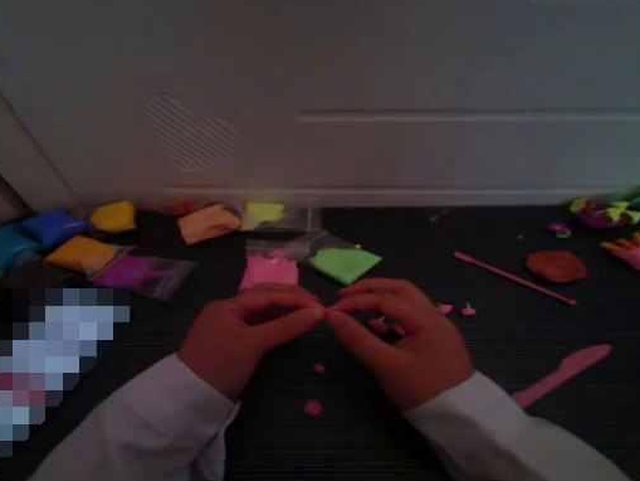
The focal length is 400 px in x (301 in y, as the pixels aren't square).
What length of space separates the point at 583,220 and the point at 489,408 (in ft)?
1.047

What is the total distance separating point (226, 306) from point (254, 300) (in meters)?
0.019

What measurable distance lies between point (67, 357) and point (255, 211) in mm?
246

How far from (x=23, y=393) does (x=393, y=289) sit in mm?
291

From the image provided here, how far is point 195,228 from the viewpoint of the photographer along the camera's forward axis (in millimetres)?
392

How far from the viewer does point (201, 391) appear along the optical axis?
0.709ft

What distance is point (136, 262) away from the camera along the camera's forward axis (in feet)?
1.152

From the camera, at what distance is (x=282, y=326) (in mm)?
239

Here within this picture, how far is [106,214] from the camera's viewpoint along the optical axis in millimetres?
391

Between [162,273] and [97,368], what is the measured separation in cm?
11.2

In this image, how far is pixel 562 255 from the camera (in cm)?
39.8

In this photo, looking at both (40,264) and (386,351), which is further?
(40,264)

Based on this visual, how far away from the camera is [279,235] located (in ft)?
1.303

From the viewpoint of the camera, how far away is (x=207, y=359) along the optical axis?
0.739 ft

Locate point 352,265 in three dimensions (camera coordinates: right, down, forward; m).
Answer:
(0.029, 0.031, 0.366)

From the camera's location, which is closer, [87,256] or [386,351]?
[386,351]

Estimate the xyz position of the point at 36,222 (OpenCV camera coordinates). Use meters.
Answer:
(-0.287, -0.025, 0.378)

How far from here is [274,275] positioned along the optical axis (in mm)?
347

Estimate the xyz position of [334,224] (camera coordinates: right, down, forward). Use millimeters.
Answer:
(14, -22, 417)

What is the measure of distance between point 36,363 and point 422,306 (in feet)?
0.950
